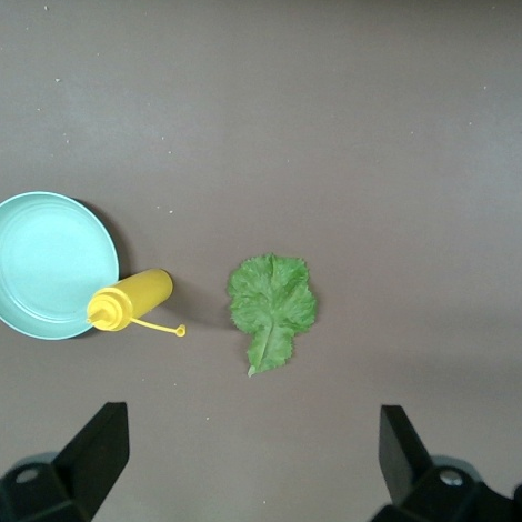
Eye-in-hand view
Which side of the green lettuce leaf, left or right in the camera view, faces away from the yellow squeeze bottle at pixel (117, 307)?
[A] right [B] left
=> [A] right
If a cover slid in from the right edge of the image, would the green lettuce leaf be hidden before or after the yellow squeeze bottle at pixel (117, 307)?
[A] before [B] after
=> [A] before
